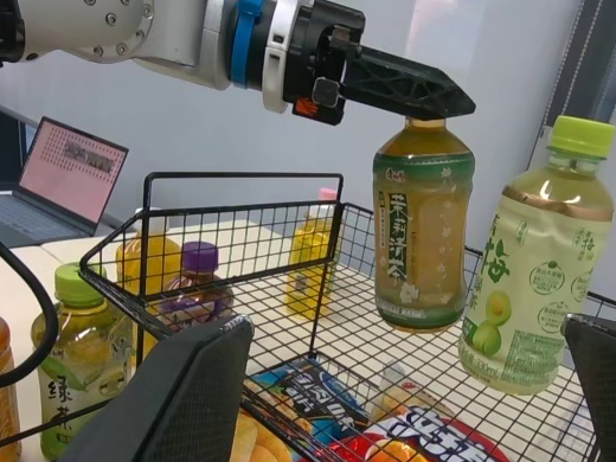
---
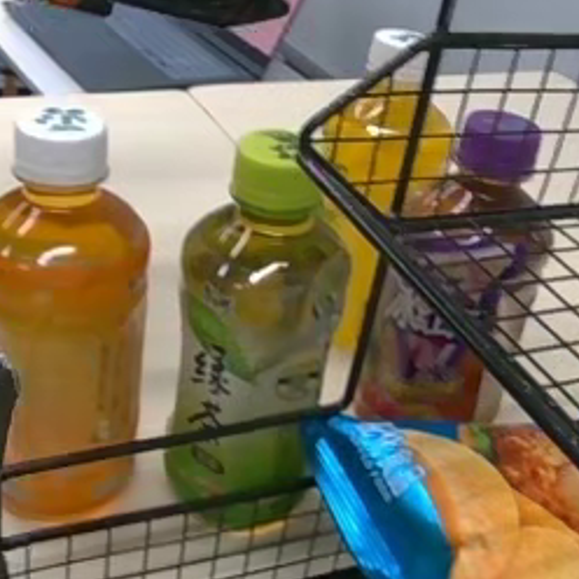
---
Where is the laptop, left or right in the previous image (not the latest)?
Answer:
Left.
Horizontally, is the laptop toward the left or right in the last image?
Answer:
Left.
